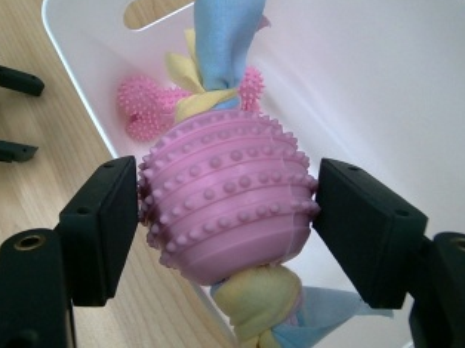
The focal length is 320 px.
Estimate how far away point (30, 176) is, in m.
0.293
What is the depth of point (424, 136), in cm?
21.6
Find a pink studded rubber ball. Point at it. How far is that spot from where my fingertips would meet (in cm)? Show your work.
Where the fingertips would meet: at (226, 188), depth: about 11.2 cm
Pink studded rubber ball: at (225, 184), depth: about 8.3 cm
Ahead = object depth - fingertip depth = 8.3 - 11.2 = -2.9 cm
Right of the fingertips: about -0.2 cm
Down from the fingertips: about -0.3 cm
Total distance = sqrt(ahead^2 + right^2 + down^2) = sqrt((-2.9)^2 + (-0.2)^2 + (-0.3)^2) = 2.9 cm
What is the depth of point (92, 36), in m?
0.211
